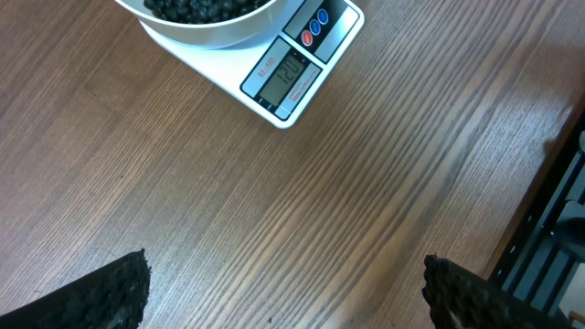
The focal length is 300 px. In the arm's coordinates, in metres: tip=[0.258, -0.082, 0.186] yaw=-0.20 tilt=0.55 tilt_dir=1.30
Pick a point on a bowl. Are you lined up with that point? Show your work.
Bowl: pixel (214, 36)
Spot straight below the gripper: (283, 218)
Error right in the image ≈ -0.053 m
Error up in the image ≈ 0.139 m
Image right, in the arm's axes = (cos(yaw), sin(yaw)) = (cos(-0.20), sin(-0.20)) = (0.980, -0.199)
Image up, in the arm's axes = (-sin(yaw), cos(yaw)) = (0.199, 0.980)
Move = error right × image right + error up × image up = -0.053 × (0.980, -0.199) + 0.139 × (0.199, 0.980) = (-0.024, 0.147) m
Goal = tip + move = (0.258, -0.082) + (-0.024, 0.147) = (0.234, 0.065) m
Distance to move = √((-0.024)² + 0.147²) = 0.149 m
Lined up (within 0.02 m)? 0.149 ≥ 0.02, so no
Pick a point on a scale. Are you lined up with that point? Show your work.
Scale: pixel (271, 69)
Spot straight below the gripper: (283, 218)
Error right in the image ≈ -0.014 m
Error up in the image ≈ 0.142 m
Image right, in the arm's axes = (cos(yaw), sin(yaw)) = (cos(-0.20), sin(-0.20)) = (0.980, -0.199)
Image up, in the arm's axes = (-sin(yaw), cos(yaw)) = (0.199, 0.980)
Move = error right × image right + error up × image up = -0.014 × (0.980, -0.199) + 0.142 × (0.199, 0.980) = (0.015, 0.142) m
Goal = tip + move = (0.258, -0.082) + (0.015, 0.142) = (0.273, 0.060) m
Distance to move = √(0.015² + 0.142²) = 0.143 m
Lined up (within 0.02 m)? 0.143 ≥ 0.02, so no
